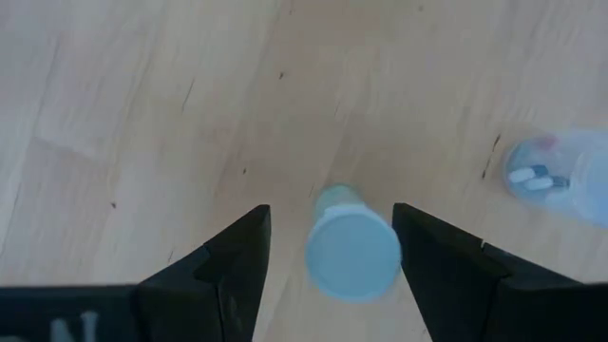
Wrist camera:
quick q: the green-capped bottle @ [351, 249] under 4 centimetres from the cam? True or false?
False.
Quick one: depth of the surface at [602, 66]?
0.133 metres.
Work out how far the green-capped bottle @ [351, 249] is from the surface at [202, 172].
0.090 metres.
